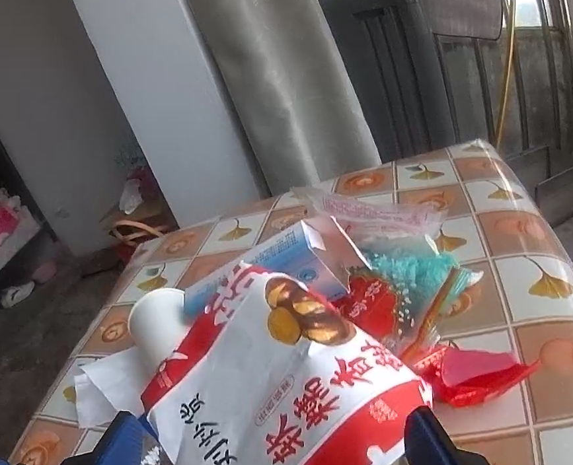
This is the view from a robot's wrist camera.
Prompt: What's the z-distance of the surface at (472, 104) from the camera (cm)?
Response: Depth: 151.3 centimeters.

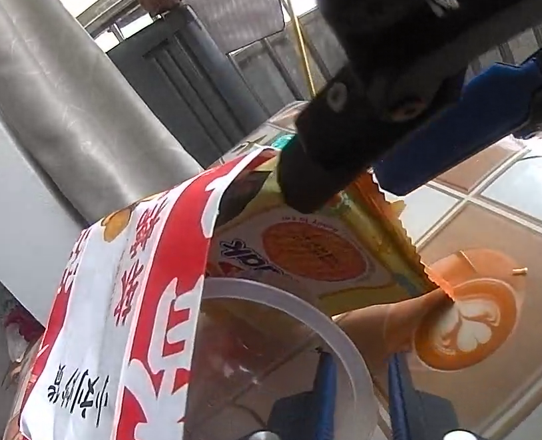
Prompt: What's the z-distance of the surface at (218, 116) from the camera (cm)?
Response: Depth: 106.0 centimeters.

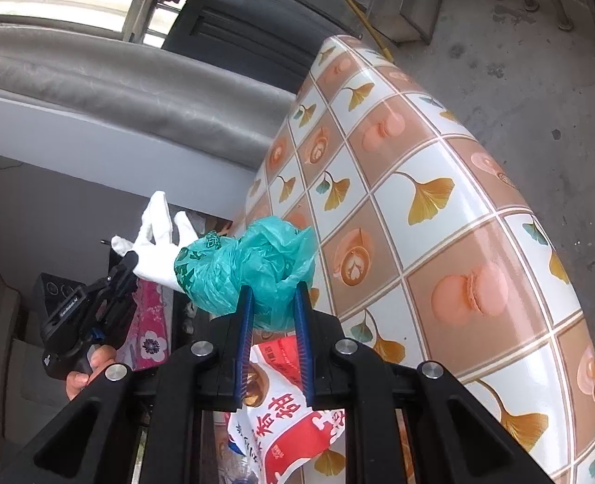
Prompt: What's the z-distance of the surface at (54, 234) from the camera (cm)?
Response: Depth: 192.3 centimeters.

